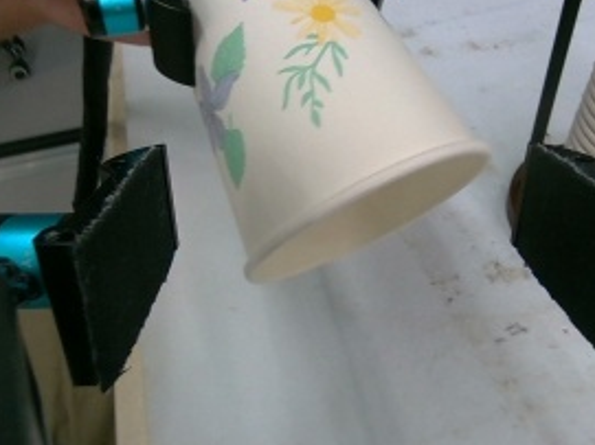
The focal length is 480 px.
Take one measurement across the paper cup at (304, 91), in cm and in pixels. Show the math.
True size ≈ 5.2 cm
Edge pixels: (204, 119), (413, 62)
Size in pixels = √((413 − 204)² + (119 − 62)²) = 217 px
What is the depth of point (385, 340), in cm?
21.2
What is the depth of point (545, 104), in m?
0.219
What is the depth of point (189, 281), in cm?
24.7
